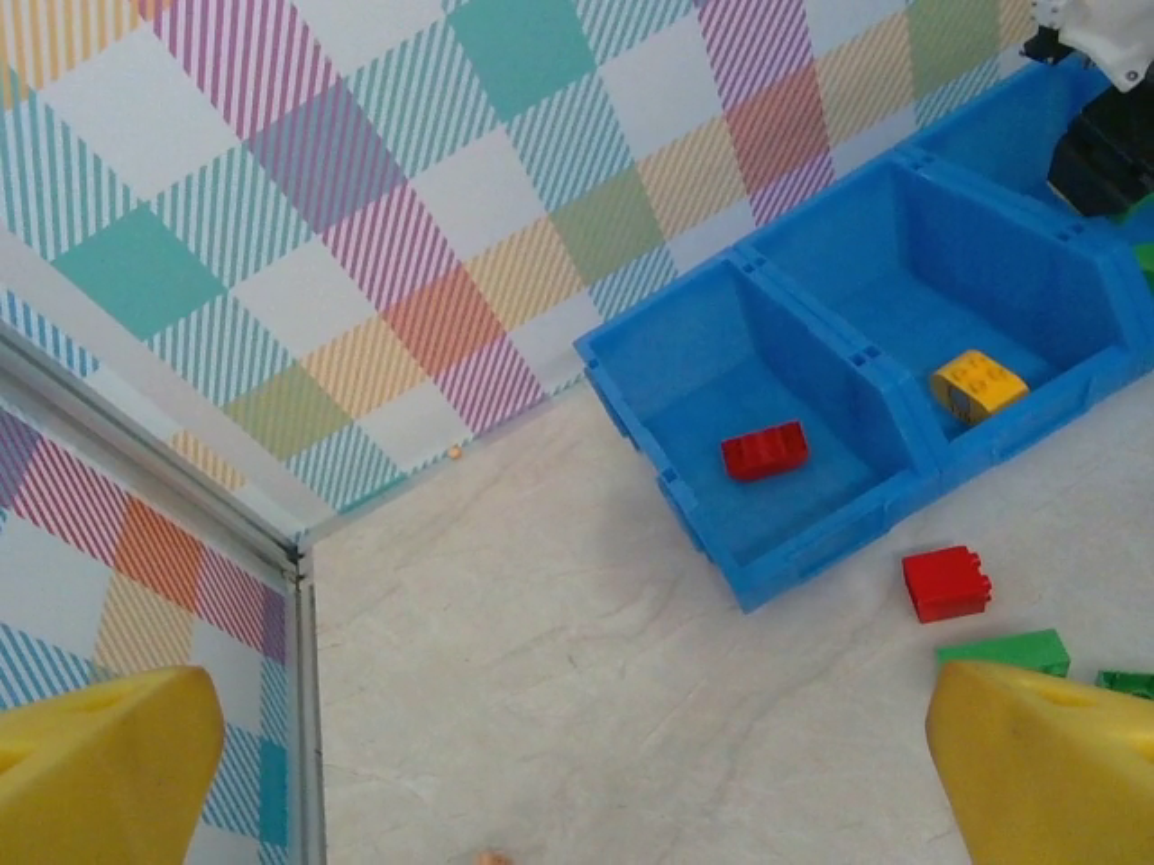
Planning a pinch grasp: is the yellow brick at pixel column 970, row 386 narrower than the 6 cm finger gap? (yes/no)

Yes

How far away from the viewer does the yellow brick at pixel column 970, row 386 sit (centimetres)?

Around 48.8 cm.

